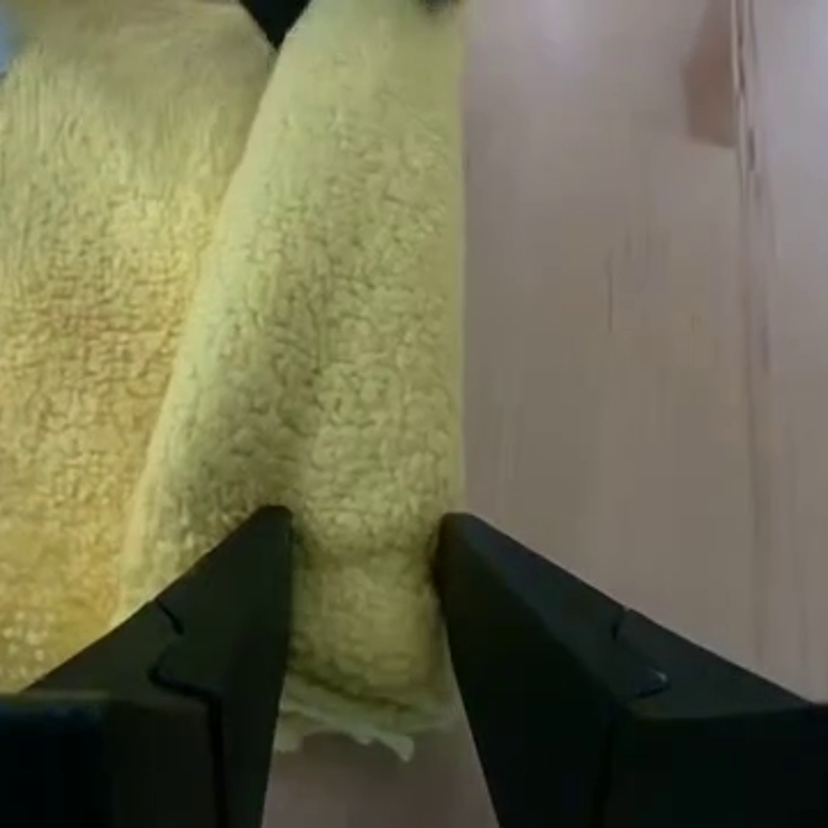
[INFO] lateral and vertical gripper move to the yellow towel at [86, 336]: 5 cm left / 3 cm up.
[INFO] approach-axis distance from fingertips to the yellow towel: 3 cm.
